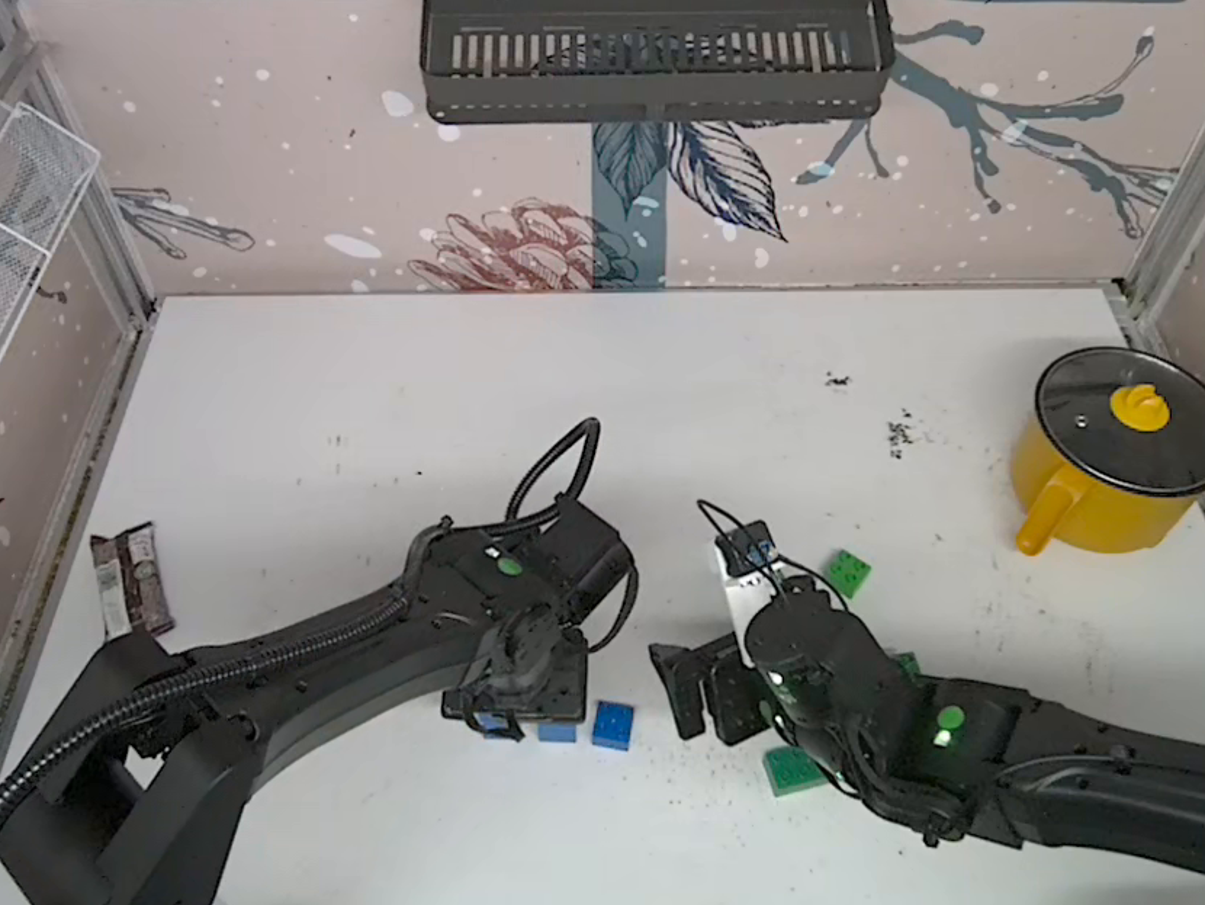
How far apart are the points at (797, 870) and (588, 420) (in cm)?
39.6
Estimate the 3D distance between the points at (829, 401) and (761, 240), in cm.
21.2
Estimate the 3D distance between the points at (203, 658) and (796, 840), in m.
0.554
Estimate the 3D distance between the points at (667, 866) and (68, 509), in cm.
71.7
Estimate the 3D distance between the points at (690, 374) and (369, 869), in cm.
58.5
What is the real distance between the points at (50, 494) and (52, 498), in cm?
0.6
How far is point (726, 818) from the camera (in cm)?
85.9
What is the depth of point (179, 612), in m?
0.975
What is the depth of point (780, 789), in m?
0.856
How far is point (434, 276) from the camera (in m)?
1.262
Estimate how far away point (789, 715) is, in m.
0.636
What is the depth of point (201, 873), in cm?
45.9
